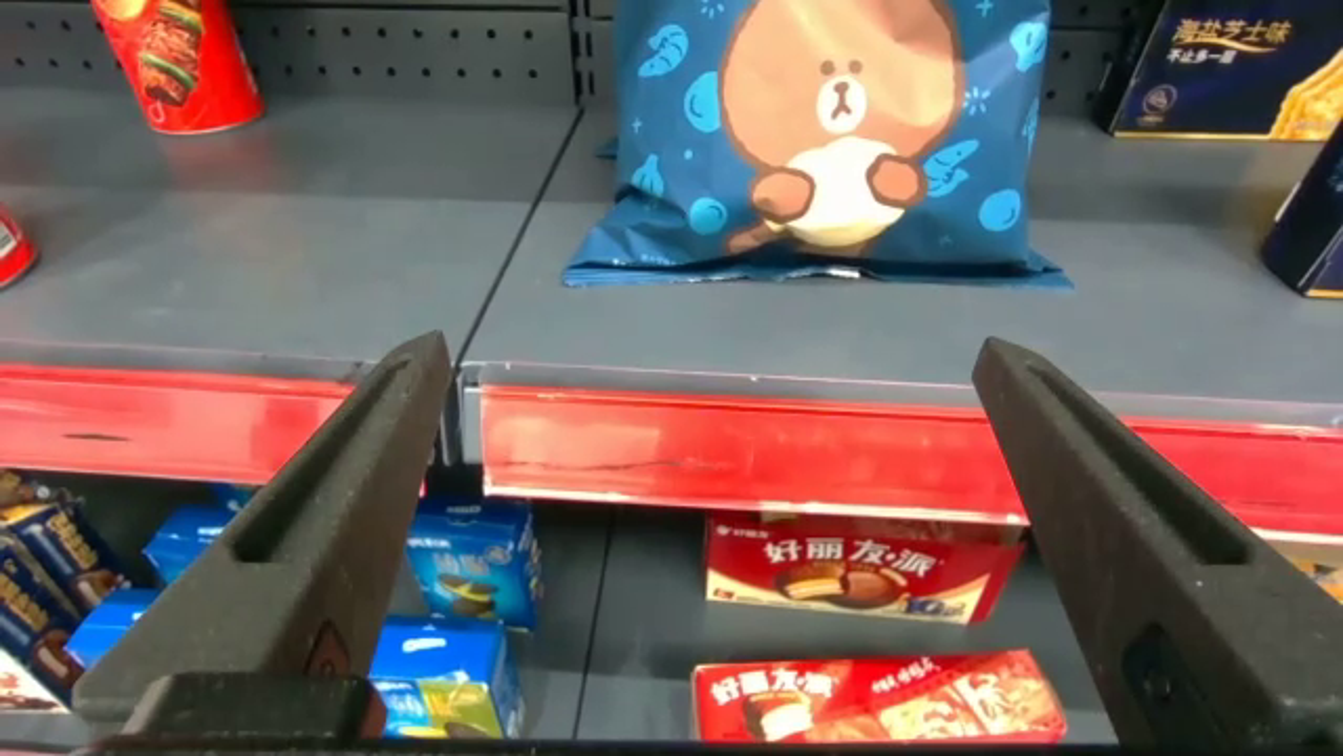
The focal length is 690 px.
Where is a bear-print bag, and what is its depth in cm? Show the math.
Location: (832, 116)
Endpoints: (617, 142), (1031, 142)
Apparent span = 1031 - 617 = 414 px
Actual span ≈ 17.2 cm
Depth = focal length · actual span / apparent span = 690 · 17.2 / 414 = 28.7 cm
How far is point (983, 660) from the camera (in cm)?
49.1
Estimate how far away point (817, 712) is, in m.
0.470
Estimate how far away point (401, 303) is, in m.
0.290
